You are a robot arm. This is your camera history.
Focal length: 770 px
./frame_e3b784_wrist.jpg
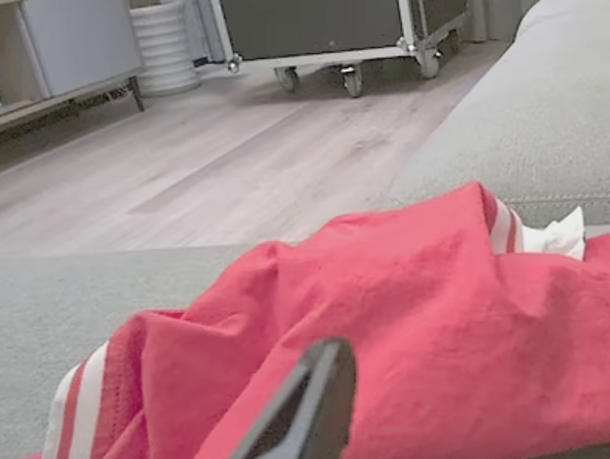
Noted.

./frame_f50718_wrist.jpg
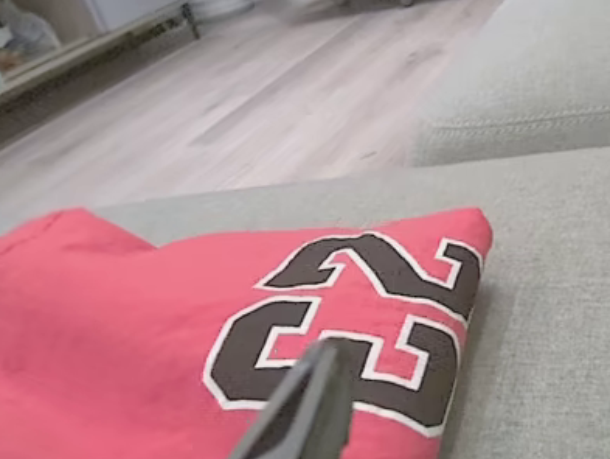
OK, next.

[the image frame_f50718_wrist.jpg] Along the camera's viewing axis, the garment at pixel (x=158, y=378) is 249 mm out.
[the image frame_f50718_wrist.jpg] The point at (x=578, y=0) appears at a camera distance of 715 mm.
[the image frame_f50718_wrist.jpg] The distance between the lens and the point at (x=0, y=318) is 314 mm.
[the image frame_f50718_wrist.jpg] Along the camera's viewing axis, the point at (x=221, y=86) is 2469 mm out.
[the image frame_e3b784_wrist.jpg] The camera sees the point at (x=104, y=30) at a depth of 3119 mm.
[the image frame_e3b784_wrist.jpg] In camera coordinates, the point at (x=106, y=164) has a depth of 2576 mm.
